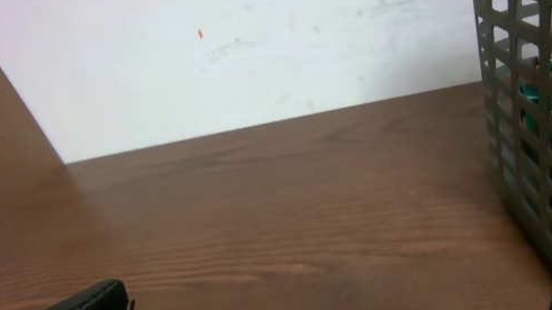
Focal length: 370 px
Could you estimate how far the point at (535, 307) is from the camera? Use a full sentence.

The point at (535, 307) appears at a camera distance of 7.2 cm.

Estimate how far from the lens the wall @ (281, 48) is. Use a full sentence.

The camera is separated from the wall @ (281, 48) by 57.6 cm.

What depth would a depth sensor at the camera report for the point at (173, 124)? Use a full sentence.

In camera coordinates, the point at (173, 124) has a depth of 66.7 cm.

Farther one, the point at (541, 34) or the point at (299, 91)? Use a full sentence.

As for the point at (541, 34) and the point at (299, 91), the farther away is the point at (299, 91).

